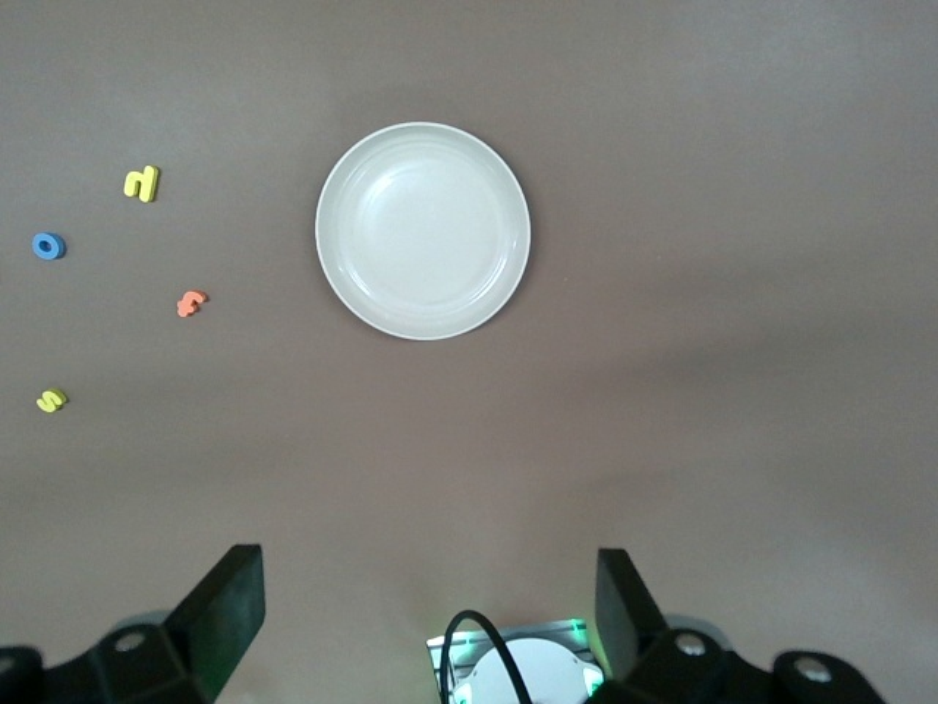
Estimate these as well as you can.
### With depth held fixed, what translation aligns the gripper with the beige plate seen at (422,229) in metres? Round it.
Left by 0.03 m, then up by 0.13 m

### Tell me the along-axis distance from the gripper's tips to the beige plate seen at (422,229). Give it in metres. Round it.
0.40 m

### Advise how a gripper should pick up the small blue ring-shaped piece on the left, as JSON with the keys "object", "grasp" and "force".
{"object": "blue ring-shaped piece", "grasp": "pinch the outer edges from above with the fingertips close to the surface", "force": "light"}

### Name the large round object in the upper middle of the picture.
A white plate

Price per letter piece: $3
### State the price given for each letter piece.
$3

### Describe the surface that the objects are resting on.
A plain, smooth grey-brown surface

